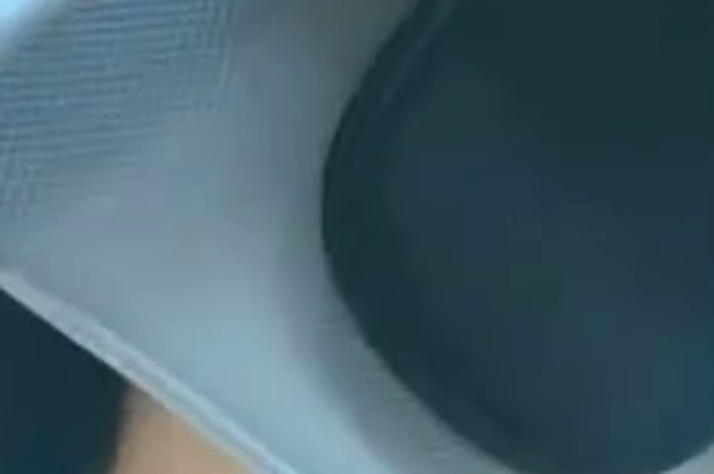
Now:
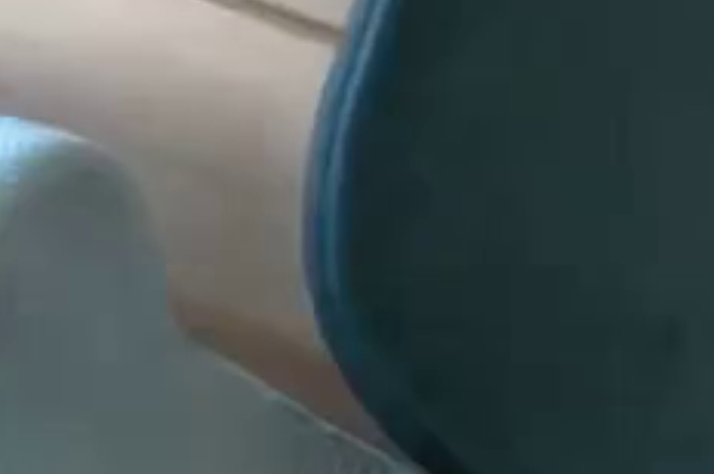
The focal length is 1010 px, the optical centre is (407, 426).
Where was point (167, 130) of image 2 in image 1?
out of view
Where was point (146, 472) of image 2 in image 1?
out of view
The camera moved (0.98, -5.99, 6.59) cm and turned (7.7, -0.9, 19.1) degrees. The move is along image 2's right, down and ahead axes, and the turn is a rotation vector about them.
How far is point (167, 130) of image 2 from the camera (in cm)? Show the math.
Match in image 1: out of view, so can't triangulate
Estimated depth ≈ 11.6 cm
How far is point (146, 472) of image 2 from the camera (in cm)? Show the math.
Match in image 1: out of view, so can't triangulate
Estimated depth ≈ 11.3 cm
